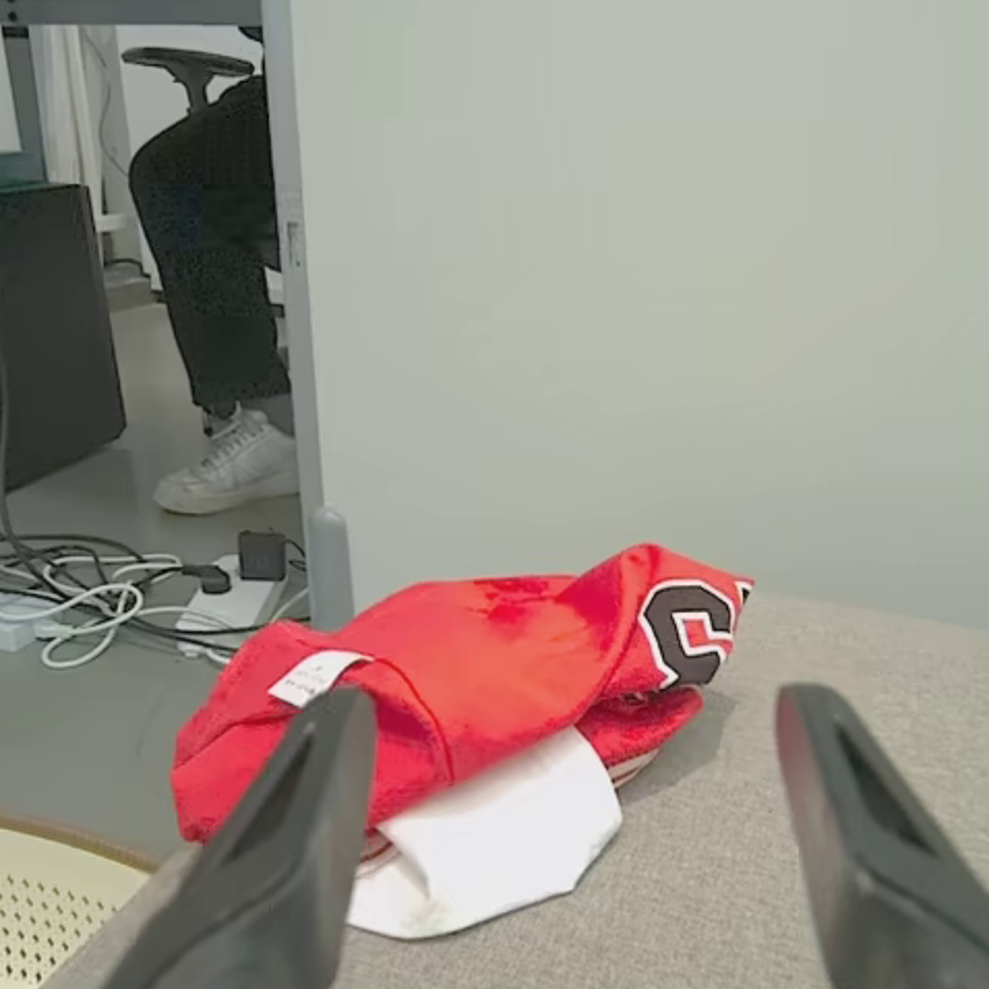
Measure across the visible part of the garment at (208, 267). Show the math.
Actual span ≈ 44.2 cm
Opposite edges: (196, 113), (221, 414)
Span in pixels = √((221 − 196)² + (414 − 113)²) = 302 px
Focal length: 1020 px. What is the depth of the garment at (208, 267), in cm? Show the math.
Depth = focal length × actual span / span in pixels = 1020 × 44.2 / 302 = 149.3 cm
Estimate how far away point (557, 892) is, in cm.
33.6
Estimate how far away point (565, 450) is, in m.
0.897
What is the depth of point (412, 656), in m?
0.351
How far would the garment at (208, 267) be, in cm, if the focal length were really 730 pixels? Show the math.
Depth = focal length × actual span / span in pixels = 730 × 44.2 / 302 = 106.8 cm
